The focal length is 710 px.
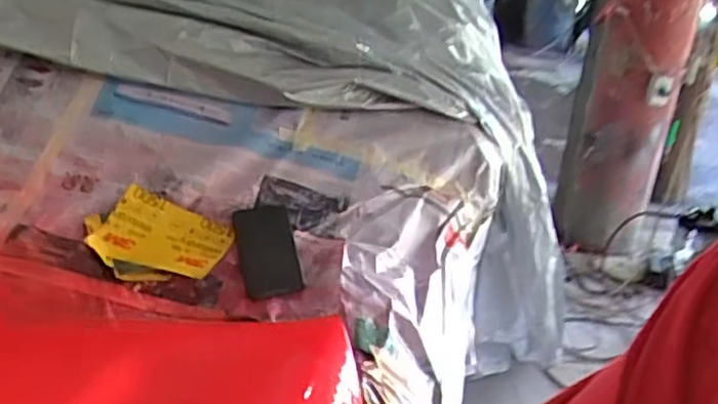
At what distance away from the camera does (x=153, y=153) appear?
898 millimetres

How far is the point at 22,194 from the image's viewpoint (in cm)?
83.8

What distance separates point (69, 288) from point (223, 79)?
348 millimetres

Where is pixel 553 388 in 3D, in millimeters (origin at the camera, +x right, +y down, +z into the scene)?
(645, 618, 2369)

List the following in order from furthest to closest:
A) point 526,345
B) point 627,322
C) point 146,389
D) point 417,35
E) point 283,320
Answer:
point 627,322
point 526,345
point 417,35
point 283,320
point 146,389

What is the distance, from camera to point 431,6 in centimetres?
123.1

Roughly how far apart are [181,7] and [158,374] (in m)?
0.557

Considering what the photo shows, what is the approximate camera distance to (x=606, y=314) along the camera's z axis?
277.4 cm

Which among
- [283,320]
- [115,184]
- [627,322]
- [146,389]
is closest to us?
[146,389]

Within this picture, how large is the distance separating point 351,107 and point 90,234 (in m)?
0.395

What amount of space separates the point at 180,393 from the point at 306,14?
2.073 feet

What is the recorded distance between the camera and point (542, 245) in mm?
1284

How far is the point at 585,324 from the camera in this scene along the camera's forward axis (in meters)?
2.662

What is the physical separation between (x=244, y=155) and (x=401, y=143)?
0.224 metres

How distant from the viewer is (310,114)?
100.1cm

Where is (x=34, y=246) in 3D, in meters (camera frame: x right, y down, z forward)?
(-0.353, 0.048, 0.775)

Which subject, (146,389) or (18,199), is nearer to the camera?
(146,389)

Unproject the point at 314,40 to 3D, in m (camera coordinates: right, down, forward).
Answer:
(-0.065, -0.235, 1.037)

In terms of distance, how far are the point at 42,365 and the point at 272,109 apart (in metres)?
0.477

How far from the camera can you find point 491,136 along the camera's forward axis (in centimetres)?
108.4

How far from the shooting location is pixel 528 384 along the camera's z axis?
2.346 m

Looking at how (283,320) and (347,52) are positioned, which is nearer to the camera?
(283,320)
